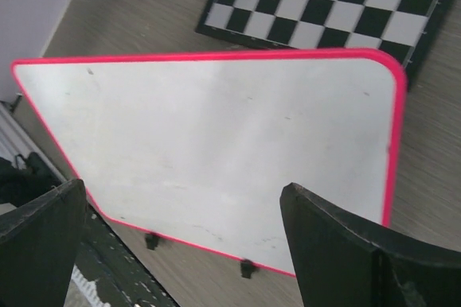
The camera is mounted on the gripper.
1. How much does the wrist need to advance for the fingertips to be even with the whiteboard at pixel (188, 131)?
146 mm
2. Give the lateral move that would center the gripper on the whiteboard at pixel (188, 131).
Right: 2 mm
